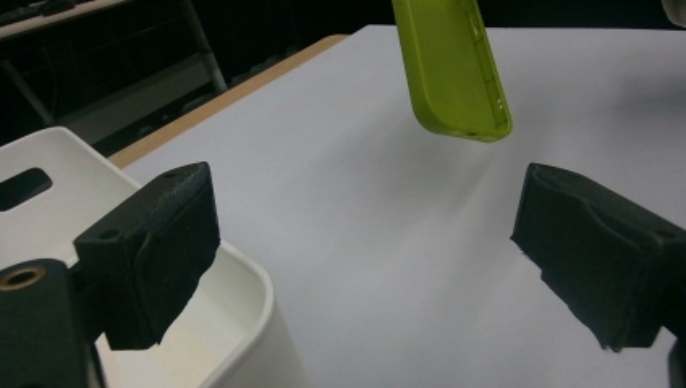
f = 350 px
1. What depth would a depth sensor at the camera report for the surface at column 81, row 248 (centimeters)?
It's roughly 6.0 cm from the lens.
2. What depth would a depth sensor at the camera report for the surface at column 667, row 44 (centimeters)?
It's roughly 41.2 cm from the lens.
3. What depth would a depth sensor at the camera report for the surface at column 123, row 311 (centimeters)?
It's roughly 6.4 cm from the lens.
4. What depth would a depth sensor at the camera report for the surface at column 521, row 320 (centimeters)?
It's roughly 19.0 cm from the lens.
